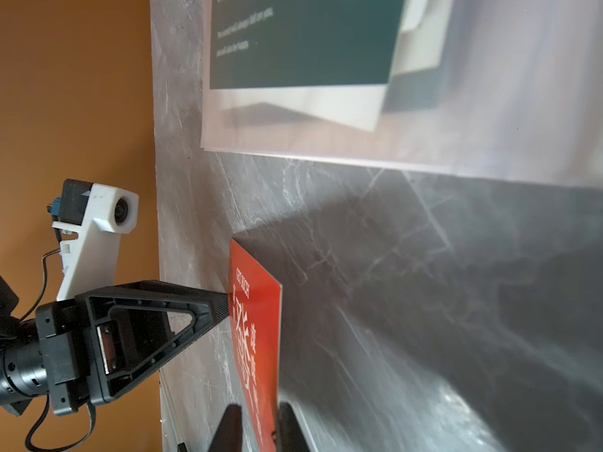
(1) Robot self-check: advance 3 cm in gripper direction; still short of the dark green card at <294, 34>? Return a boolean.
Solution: True
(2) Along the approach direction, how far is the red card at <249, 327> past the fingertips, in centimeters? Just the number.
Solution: 6
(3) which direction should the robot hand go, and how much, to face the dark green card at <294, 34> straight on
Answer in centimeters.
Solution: 1 to the right / 10 up
